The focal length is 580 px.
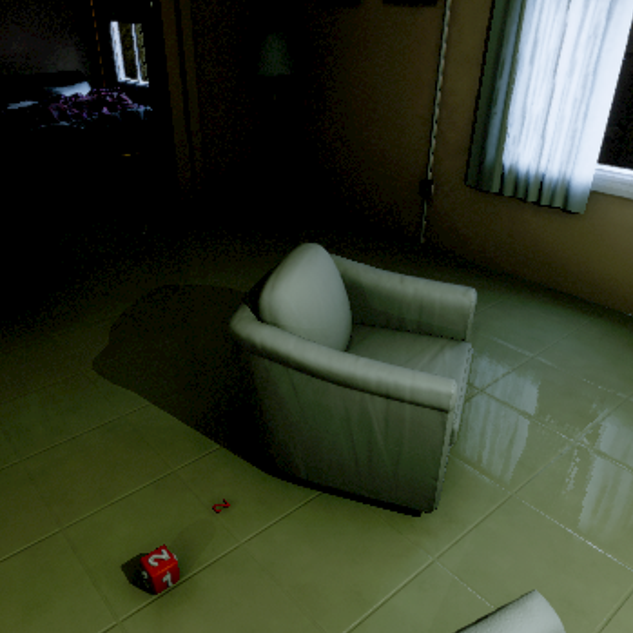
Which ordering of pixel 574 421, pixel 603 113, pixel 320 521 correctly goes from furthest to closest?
1. pixel 603 113
2. pixel 574 421
3. pixel 320 521

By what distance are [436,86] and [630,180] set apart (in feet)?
4.89

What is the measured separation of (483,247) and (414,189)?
0.74m

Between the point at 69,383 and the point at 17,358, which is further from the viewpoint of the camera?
the point at 17,358

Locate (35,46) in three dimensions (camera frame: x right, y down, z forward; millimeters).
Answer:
(-3756, -3583, 7514)

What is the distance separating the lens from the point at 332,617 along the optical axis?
1.91m

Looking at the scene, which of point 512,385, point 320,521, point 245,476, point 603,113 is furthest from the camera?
point 603,113

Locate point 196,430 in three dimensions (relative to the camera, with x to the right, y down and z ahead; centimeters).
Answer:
(-58, 55, 271)

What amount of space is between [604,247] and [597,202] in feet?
0.94

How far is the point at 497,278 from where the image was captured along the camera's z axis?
4.25m

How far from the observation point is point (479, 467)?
255 cm

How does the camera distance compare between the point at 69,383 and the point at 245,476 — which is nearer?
the point at 245,476

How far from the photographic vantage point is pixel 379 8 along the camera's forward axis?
175 inches

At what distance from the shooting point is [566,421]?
112 inches

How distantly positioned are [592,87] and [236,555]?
3185 millimetres

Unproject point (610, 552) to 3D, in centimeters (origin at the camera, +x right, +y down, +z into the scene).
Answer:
(106, 86, 219)

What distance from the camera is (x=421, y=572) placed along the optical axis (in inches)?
81.7

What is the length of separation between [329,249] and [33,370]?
8.04 feet

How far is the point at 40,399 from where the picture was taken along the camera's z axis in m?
2.88

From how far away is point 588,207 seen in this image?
3.78m

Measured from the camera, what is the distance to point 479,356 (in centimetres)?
334

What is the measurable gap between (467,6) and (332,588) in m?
3.67

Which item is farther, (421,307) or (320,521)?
(421,307)
